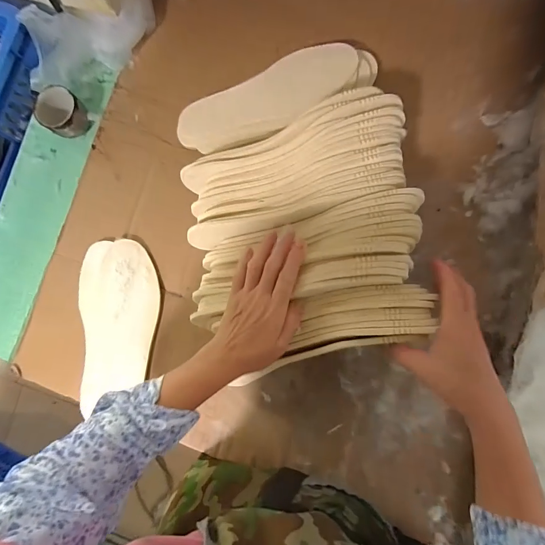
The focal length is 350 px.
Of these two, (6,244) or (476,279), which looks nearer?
(476,279)

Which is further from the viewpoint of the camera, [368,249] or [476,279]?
[476,279]

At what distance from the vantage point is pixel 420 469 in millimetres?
425

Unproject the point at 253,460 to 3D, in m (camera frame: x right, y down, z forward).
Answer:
(-0.025, 0.245, 0.453)

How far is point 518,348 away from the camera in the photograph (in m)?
0.381

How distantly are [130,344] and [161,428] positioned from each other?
0.192m

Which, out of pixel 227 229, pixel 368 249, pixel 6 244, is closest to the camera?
pixel 368 249

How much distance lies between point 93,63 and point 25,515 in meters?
0.592

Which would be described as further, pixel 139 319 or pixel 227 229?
pixel 139 319

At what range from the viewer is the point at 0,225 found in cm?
53.2

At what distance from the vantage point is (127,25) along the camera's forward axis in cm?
50.6

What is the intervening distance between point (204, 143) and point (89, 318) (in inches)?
11.55

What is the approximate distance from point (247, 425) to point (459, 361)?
0.279 metres

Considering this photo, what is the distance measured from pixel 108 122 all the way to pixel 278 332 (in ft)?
1.366

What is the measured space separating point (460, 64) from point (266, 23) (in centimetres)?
28.5

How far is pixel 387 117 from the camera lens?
386 millimetres

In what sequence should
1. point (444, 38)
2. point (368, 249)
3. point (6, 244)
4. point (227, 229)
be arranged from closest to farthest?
point (368, 249) < point (227, 229) < point (444, 38) < point (6, 244)

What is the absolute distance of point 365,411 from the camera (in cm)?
44.0

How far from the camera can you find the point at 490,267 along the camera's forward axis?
0.425 metres

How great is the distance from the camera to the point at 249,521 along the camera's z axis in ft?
0.868

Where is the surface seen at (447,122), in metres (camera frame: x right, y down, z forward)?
(0.232, -0.199, 0.460)

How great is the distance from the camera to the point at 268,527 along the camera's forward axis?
0.258m

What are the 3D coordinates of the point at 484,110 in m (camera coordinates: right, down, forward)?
(0.277, -0.211, 0.452)
